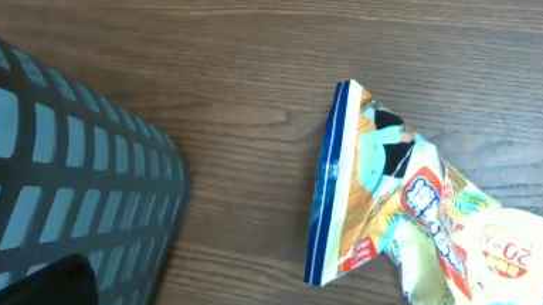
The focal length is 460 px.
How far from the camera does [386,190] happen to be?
0.935ft

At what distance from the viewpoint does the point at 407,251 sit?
30.4cm

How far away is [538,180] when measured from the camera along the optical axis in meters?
0.338

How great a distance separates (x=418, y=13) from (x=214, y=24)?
185 mm

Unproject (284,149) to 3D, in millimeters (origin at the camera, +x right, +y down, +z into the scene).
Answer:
(12, -3, 396)

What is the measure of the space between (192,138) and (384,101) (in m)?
0.172

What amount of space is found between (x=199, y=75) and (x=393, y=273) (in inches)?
9.41

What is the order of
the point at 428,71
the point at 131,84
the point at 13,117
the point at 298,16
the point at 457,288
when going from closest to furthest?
the point at 13,117 < the point at 457,288 < the point at 428,71 < the point at 298,16 < the point at 131,84

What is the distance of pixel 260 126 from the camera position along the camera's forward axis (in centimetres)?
40.4

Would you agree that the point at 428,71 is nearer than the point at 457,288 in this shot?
No

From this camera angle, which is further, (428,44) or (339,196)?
(428,44)

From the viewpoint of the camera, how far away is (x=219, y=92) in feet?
1.372

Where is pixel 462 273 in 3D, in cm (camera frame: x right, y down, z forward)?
(12.2, 7.7, 28.7)

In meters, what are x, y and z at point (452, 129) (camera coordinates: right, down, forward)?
(0.148, -0.018, 0.360)

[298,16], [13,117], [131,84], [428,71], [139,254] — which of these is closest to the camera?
[13,117]

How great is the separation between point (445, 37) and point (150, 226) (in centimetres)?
27.5

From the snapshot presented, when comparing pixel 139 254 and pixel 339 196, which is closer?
pixel 339 196

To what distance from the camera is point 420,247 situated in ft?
0.974

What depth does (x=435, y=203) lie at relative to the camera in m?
0.281

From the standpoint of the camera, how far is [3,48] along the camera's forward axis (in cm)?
20.0

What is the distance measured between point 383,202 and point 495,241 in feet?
0.301

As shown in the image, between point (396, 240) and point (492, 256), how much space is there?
7.1cm

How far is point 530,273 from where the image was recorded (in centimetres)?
29.7
